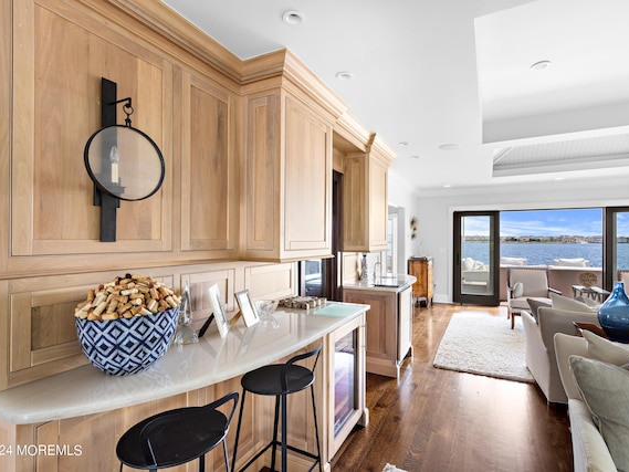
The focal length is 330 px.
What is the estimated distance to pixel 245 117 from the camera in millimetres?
2025

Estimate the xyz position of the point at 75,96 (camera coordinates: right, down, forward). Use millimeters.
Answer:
(-910, -532, 1278)

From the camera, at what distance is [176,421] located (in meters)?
1.26

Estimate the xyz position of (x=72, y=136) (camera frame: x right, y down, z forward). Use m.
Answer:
(-0.91, -0.38, 1.27)

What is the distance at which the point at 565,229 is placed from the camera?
7.87 m

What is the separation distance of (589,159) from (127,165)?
6235 mm

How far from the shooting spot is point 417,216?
7478 millimetres

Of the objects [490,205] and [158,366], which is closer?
[158,366]

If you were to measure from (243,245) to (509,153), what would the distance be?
197 inches

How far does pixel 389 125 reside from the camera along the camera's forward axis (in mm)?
3015

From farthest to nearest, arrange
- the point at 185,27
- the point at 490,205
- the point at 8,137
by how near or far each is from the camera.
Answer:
the point at 490,205 > the point at 185,27 > the point at 8,137

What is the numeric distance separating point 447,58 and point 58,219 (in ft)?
6.78

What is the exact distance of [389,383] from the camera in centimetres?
328

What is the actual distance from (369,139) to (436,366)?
2620 millimetres

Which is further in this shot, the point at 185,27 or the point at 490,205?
the point at 490,205

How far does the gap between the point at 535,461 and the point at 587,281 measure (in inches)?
228

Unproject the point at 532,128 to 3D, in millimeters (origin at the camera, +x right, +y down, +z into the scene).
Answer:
(2300, -1130, 3346)

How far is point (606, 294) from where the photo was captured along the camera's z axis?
4.60m

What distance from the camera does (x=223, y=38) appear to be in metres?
1.72

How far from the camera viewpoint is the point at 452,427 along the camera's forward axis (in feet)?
8.17

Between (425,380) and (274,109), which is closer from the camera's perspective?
(274,109)

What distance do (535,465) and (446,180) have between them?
15.7 ft

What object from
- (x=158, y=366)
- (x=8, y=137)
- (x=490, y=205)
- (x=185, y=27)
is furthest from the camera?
(x=490, y=205)
